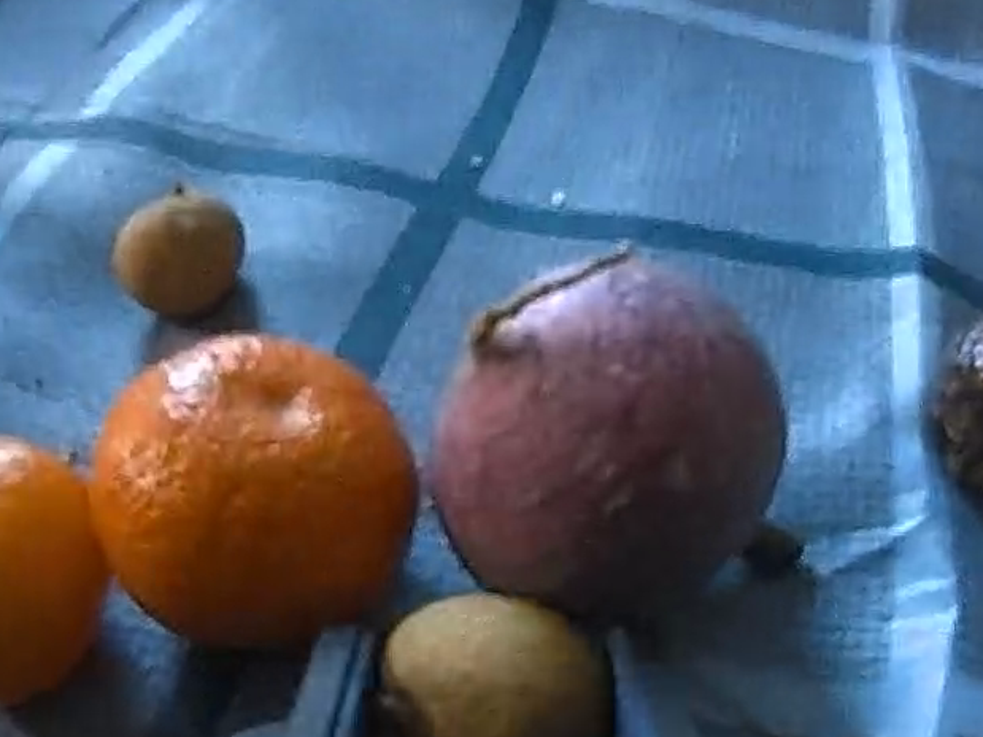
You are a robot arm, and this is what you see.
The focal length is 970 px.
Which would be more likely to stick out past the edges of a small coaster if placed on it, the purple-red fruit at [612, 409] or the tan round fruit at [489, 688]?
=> the purple-red fruit
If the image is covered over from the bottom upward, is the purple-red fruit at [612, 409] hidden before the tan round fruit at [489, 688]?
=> no
